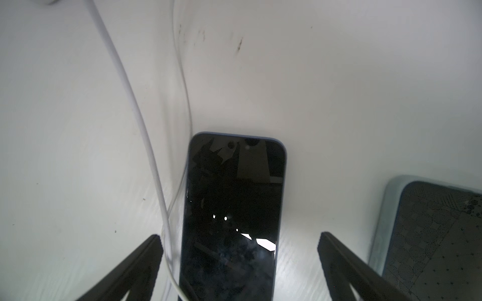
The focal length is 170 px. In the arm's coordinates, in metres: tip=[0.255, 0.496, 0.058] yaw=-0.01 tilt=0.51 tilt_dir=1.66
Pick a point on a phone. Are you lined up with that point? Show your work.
Phone: at (232, 208)
Where the gripper would land: (241, 223)
Gap right in the image: about -0.007 m
Gap up in the image: about 0.010 m
Image right, in the arm's axes = (cos(yaw), sin(yaw)) = (cos(-0.01), sin(-0.01)) = (1.000, -0.010)
Image up, in the arm's axes = (-sin(yaw), cos(yaw)) = (0.010, 1.000)
Move = gap right * image right + gap up * image up = -0.007 * (1.000, -0.010) + 0.010 * (0.010, 1.000) = (-0.007, 0.010) m
Target = tip + move = (0.255, 0.496) + (-0.007, 0.010) = (0.248, 0.506) m
Distance to move = sqrt((-0.007)^2 + 0.010^2) = 0.012 m
Lined up (within 0.02 m)? 0.012 < 0.02, so yes
